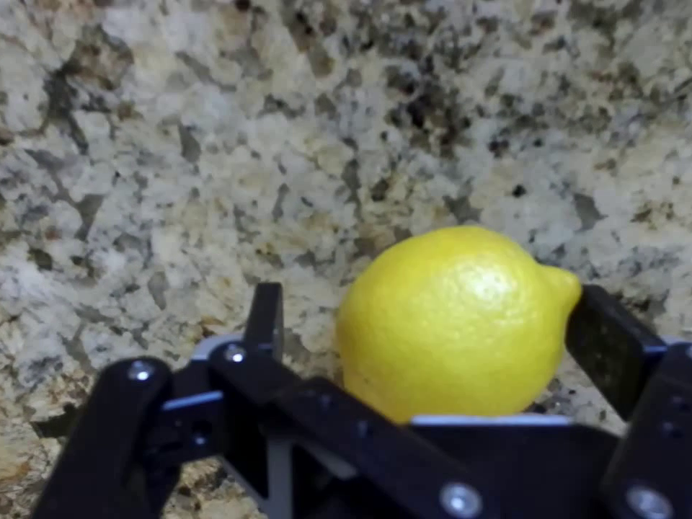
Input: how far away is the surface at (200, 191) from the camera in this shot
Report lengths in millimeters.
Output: 167 millimeters
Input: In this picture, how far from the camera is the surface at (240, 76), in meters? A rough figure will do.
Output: 0.15 meters
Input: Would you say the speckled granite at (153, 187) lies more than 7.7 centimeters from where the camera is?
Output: yes
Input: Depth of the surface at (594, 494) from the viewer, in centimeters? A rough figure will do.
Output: 8 centimeters
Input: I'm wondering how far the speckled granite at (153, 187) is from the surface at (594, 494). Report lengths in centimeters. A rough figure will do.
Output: 14 centimeters
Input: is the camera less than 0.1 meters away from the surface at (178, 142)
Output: no
